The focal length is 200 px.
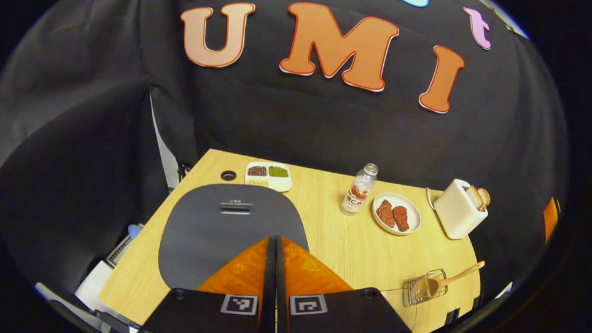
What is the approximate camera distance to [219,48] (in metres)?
0.571

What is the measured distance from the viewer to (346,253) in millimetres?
473

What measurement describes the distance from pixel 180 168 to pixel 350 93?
3.625ft

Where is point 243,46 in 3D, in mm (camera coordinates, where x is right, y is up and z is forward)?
(-171, 482, 554)

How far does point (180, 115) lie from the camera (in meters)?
0.854

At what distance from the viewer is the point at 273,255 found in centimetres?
11.0

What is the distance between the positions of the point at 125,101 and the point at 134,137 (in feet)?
0.728

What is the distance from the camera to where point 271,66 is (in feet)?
1.949

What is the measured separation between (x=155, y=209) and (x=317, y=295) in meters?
1.395

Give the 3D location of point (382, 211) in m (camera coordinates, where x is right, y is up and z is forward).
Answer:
(0.301, -0.176, 0.614)

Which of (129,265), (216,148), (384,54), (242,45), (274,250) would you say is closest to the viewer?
(274,250)

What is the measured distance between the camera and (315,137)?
0.748 m

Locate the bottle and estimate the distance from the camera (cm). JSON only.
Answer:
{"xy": [360, 190], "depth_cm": 54.1}

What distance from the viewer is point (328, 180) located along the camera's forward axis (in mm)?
757

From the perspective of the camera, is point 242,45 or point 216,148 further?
point 216,148

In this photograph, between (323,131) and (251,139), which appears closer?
(323,131)

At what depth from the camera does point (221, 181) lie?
647 mm

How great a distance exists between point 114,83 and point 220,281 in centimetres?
88.8

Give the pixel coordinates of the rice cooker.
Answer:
[230,229]
